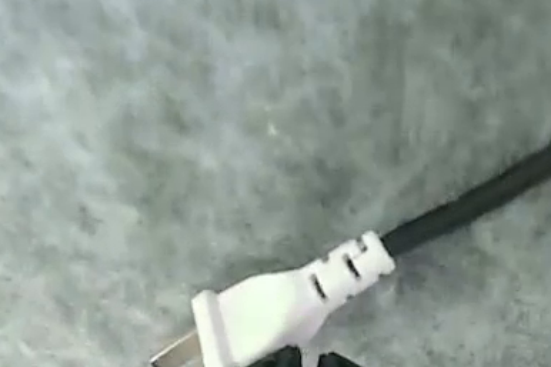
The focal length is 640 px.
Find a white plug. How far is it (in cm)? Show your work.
Position in the image: (269, 313)
Endpoints: (245, 280), (280, 347)
Span in pixels = √((280 − 245)² + (347 − 280)²) = 76 px
Actual span ≈ 1.6 cm
Depth = focal length × actual span ÷ span in pixels = 640 × 1.6 ÷ 76 = 13.5 cm
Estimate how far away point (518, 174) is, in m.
0.122
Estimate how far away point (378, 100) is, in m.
0.118
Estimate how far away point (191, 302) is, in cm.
13.5
